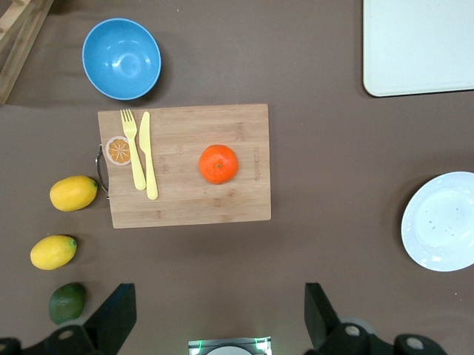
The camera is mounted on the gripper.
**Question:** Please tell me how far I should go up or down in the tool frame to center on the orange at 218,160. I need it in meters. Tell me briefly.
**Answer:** Move the gripper 0.066 meters up.

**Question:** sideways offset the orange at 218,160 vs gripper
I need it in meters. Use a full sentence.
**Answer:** I need to move sideways to line up with the orange at 218,160, and the move is 0.029 meters left.

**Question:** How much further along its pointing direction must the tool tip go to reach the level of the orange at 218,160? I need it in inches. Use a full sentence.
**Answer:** The approach depth from the fingertips to the orange at 218,160 is about 14.3 inches.

